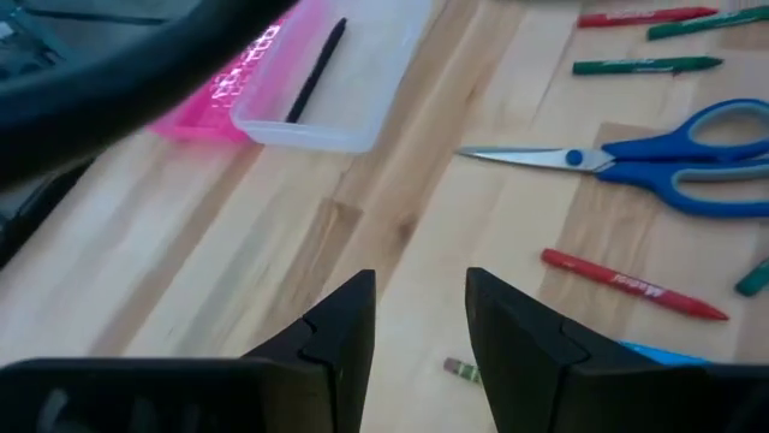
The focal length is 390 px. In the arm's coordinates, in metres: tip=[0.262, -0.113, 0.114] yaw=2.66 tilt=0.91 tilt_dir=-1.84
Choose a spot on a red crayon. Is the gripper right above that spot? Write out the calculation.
Red crayon: pixel (631, 285)
Spot straight below the gripper: (467, 367)
Error right in the picture ~ 0.092 m
Error up in the picture ~ 0.036 m
Picture right, in the arm's axes = (cos(yaw), sin(yaw)) = (cos(2.66), sin(2.66)) = (-0.886, 0.463)
Picture up, in the arm's axes = (-sin(yaw), cos(yaw)) = (-0.463, -0.886)
Move = error right * picture right + error up * picture up = 0.092 * (-0.886, 0.463) + 0.036 * (-0.463, -0.886) = (-0.098, 0.011) m
Target = tip + move = (0.262, -0.113) + (-0.098, 0.011) = (0.164, -0.102) m
Distance to move = sqrt((-0.098)**2 + 0.011**2) = 0.099 m
Lined up (within 0.02 m)? 0.099 >= 0.02, so no
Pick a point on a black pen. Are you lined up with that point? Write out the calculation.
Black pen: pixel (317, 69)
Spot straight below the gripper: (467, 367)
Error right in the picture ~ -0.111 m
Error up in the picture ~ 0.273 m
Picture right, in the arm's axes = (cos(yaw), sin(yaw)) = (cos(2.66), sin(2.66)) = (-0.886, 0.463)
Picture up, in the arm's axes = (-sin(yaw), cos(yaw)) = (-0.463, -0.886)
Move = error right * picture right + error up * picture up = -0.111 * (-0.886, 0.463) + 0.273 * (-0.463, -0.886) = (-0.028, -0.293) m
Target = tip + move = (0.262, -0.113) + (-0.028, -0.293) = (0.234, -0.406) m
Distance to move = sqrt((-0.028)**2 + (-0.293)**2) = 0.294 m
Lined up (within 0.02 m)? 0.294 >= 0.02, so no
